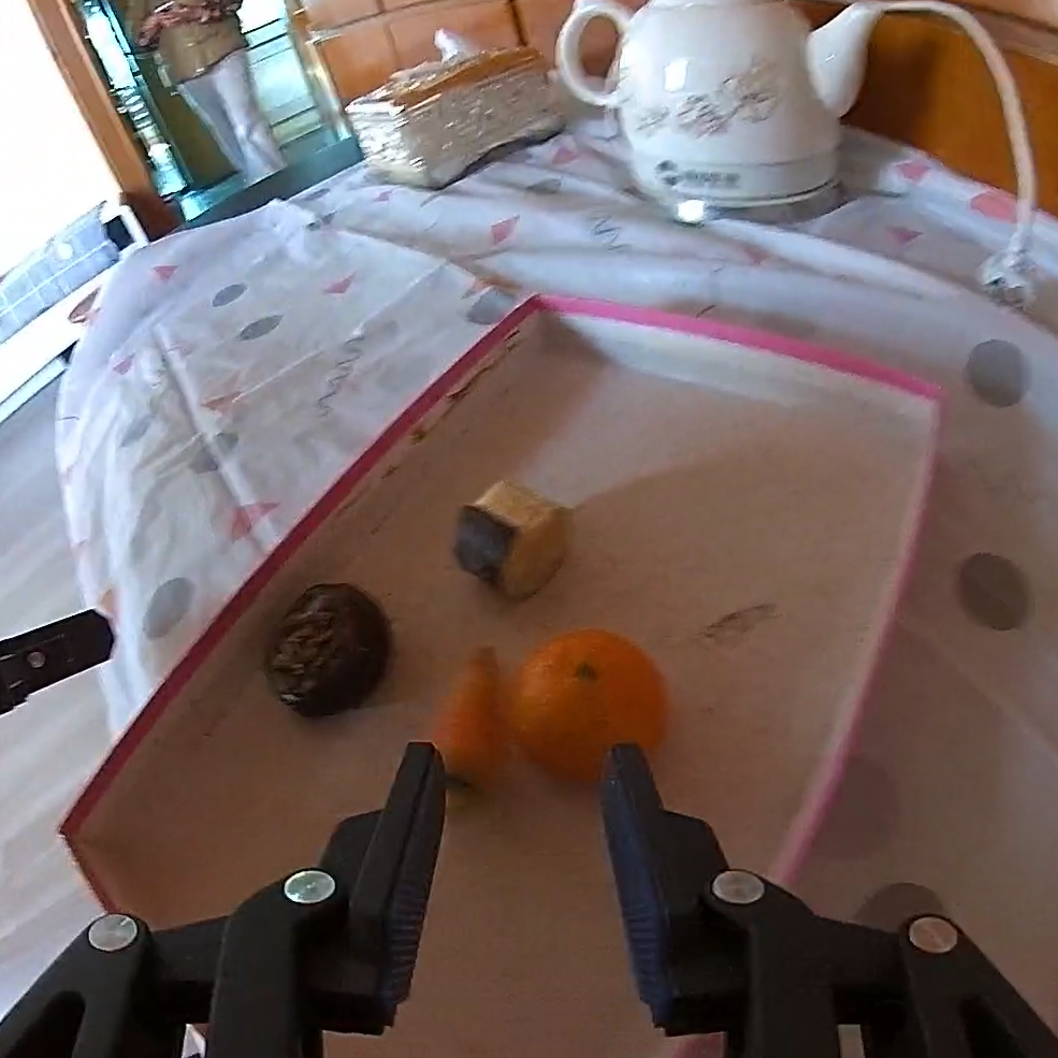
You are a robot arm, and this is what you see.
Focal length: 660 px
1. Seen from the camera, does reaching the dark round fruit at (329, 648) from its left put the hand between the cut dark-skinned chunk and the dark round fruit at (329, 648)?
no
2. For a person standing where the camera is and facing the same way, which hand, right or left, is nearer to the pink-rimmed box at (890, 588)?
right
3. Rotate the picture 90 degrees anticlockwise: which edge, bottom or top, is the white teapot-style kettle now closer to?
top
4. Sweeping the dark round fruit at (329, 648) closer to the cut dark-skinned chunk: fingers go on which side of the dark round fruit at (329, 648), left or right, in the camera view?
left
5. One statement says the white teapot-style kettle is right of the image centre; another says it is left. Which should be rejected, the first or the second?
the second
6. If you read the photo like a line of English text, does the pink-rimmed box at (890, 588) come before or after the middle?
after
